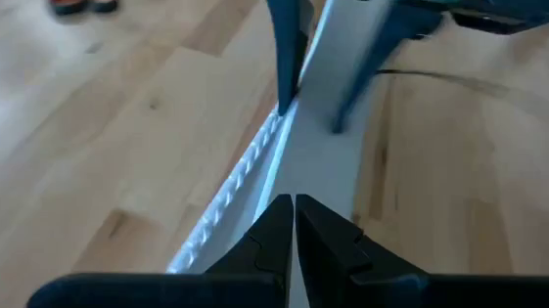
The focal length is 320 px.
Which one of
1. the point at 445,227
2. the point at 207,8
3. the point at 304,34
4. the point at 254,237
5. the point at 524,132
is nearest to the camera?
the point at 254,237

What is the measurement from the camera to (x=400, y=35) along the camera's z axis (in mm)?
158

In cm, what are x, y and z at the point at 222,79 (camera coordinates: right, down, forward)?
(-4.9, -7.0, 29.7)

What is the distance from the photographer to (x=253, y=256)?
0.063 m

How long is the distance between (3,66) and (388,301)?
1.164 ft

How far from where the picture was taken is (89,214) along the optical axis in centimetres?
19.8

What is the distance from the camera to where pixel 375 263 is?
0.201ft

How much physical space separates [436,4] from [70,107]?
0.866 feet

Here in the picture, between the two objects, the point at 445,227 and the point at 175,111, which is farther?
the point at 175,111

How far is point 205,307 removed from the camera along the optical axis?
0.114 ft

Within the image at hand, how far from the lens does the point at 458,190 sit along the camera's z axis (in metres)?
0.255

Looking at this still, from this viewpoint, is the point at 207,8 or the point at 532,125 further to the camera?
the point at 207,8

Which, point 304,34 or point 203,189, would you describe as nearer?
point 304,34

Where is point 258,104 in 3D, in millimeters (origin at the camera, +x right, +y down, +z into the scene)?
(-14, -45, 283)

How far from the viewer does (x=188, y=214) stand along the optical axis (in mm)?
208

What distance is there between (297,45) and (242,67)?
14.5 cm

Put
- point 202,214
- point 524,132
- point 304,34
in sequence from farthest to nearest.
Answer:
point 524,132, point 202,214, point 304,34

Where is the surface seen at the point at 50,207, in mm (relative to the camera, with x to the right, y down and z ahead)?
(-145, 35, 197)

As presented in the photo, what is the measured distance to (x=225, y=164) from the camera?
0.238 m

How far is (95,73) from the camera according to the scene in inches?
10.97

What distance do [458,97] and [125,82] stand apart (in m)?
0.326

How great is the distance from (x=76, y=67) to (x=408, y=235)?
310 millimetres
